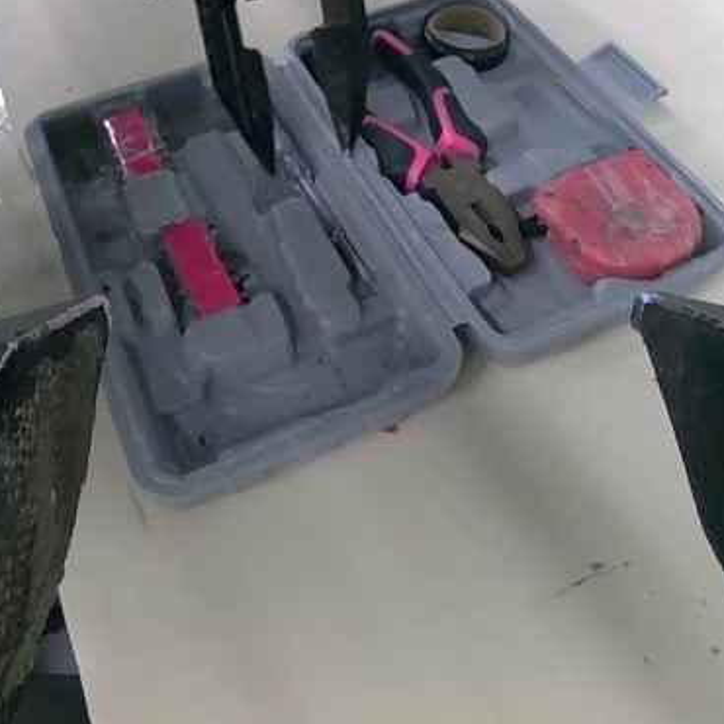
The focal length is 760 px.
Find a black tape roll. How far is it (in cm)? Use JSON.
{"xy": [466, 22], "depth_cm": 37.8}
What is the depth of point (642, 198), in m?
0.29
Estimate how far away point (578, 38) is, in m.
0.38
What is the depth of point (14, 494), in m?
0.07
